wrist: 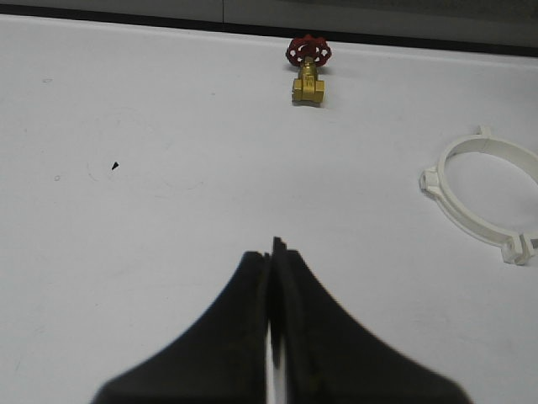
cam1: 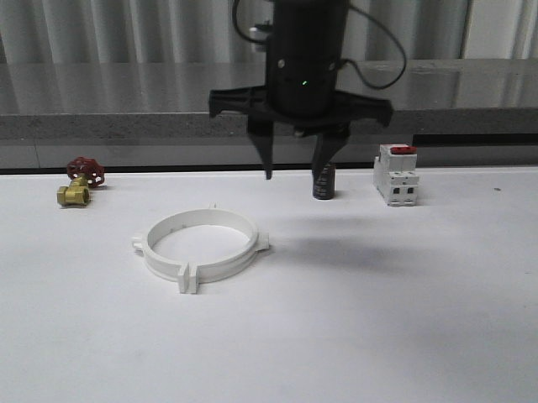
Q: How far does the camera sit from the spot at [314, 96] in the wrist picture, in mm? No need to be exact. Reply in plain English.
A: 457 millimetres or so.
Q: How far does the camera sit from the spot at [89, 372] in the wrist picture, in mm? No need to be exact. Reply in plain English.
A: Depth: 290 millimetres.
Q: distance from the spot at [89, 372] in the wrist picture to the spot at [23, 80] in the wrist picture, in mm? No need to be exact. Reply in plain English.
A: Roughly 331 millimetres in a straight line.
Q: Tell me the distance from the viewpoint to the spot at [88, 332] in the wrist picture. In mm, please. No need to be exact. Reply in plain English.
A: It's roughly 306 millimetres from the lens.
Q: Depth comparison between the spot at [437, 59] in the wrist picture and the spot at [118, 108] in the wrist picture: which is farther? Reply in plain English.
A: The spot at [437, 59] in the wrist picture.
